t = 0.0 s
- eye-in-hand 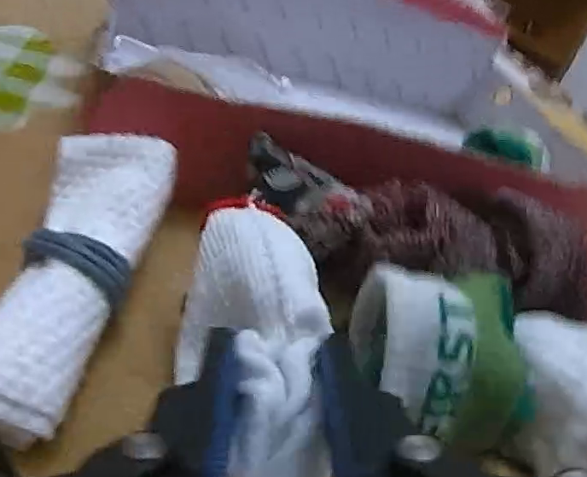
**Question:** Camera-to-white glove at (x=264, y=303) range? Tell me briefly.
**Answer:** Its depth is about 11.9cm.

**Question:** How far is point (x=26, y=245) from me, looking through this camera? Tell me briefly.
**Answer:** About 12.3cm.

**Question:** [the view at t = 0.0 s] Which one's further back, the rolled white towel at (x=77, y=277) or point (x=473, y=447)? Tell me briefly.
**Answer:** Point (x=473, y=447), by depth.

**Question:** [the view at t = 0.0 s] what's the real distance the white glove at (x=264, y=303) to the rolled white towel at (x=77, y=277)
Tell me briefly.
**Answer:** Around 4.6cm, point to point.

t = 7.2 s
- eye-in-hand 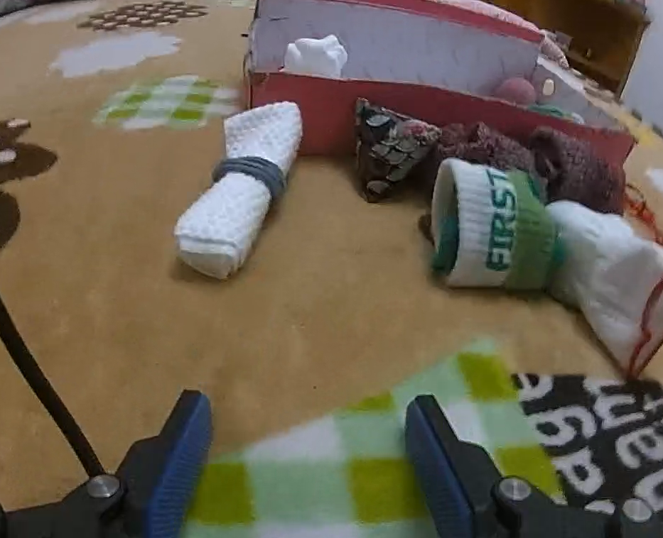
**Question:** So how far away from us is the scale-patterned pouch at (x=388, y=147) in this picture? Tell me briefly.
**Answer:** Estimated at 20.6cm.

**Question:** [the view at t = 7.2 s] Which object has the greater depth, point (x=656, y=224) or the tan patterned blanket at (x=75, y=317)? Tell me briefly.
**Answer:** The farther one is point (x=656, y=224).

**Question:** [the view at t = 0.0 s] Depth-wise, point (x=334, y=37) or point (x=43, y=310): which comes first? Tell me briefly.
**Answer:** Point (x=43, y=310) sits closer.

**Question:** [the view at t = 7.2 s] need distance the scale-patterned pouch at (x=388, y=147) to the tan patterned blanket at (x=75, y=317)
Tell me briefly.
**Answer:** Approximately 15.8cm.

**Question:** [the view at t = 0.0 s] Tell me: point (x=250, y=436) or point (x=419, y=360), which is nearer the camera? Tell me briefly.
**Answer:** Point (x=250, y=436) sits closer.

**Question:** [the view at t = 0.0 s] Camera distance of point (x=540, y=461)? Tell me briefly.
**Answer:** Its depth is about 14.3cm.

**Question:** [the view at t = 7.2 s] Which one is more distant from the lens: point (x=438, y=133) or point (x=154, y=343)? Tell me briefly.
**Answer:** It's point (x=438, y=133).

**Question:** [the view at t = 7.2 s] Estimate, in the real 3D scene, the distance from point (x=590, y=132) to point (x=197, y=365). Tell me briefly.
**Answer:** My estimate is 27.8cm.

